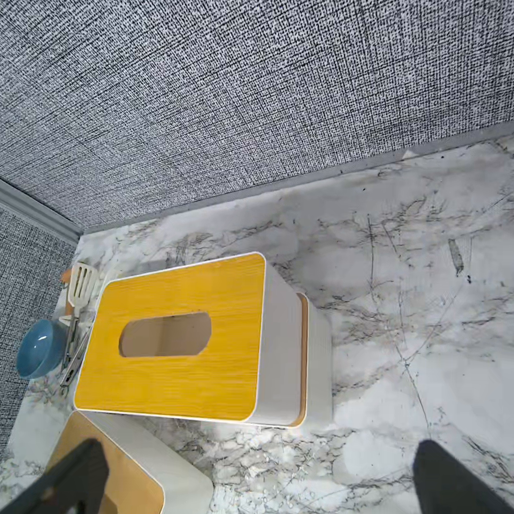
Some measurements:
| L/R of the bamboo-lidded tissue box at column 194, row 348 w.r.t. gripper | left |
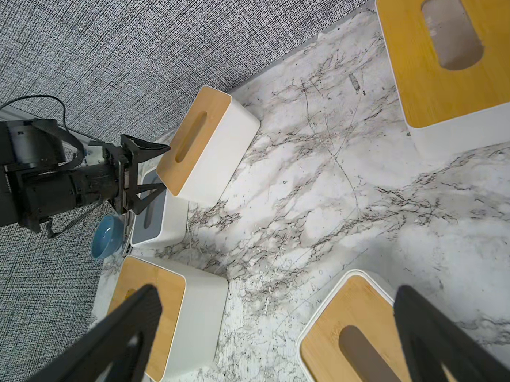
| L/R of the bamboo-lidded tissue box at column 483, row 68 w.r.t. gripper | right |
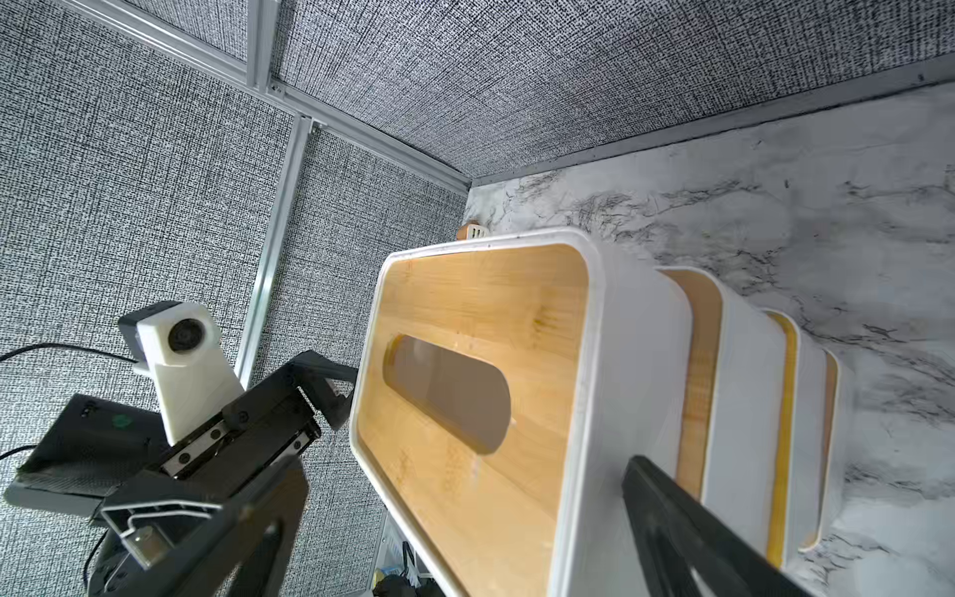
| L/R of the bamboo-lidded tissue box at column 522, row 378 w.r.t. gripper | right |
